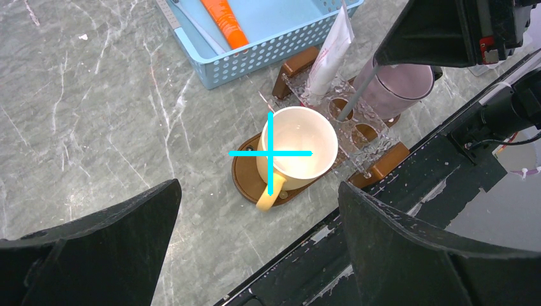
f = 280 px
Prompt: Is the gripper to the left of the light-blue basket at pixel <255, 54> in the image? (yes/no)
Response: No.

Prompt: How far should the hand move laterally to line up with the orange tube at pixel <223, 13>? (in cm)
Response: 7.4 cm to the left.

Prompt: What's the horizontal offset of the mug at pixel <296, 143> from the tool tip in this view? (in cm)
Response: 3.9 cm to the right.

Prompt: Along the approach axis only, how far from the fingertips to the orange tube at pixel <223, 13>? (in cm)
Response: 38.2 cm.

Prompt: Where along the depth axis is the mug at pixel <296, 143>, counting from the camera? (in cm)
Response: 35.3 cm.

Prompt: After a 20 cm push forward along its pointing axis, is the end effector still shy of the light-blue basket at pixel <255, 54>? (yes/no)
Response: Yes.

